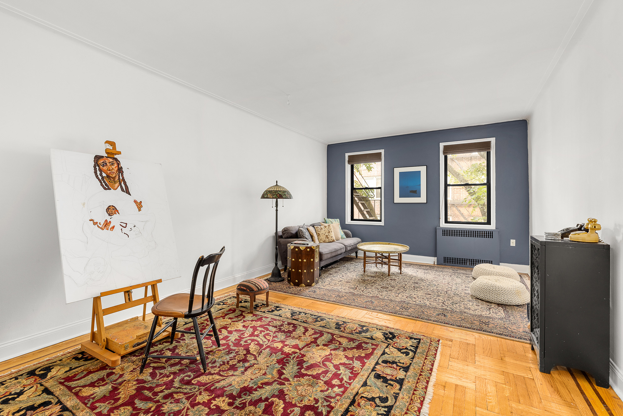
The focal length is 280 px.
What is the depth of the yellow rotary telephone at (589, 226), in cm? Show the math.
Opposite edges: (568, 236), (598, 236)
Actual span across the view ≈ 21.0 cm
Span in the image = 598 - 568 = 30 px
Distance = focal length · actual span / span in the image = 280 · 21.0 / 30 = 196.0 cm
